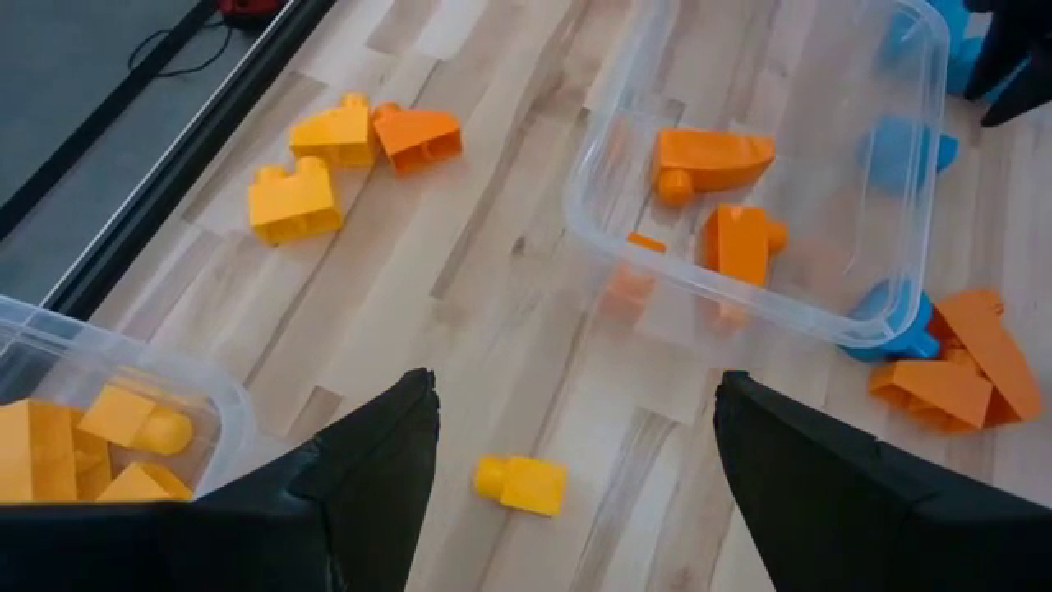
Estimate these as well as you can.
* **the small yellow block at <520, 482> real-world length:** 2 inches
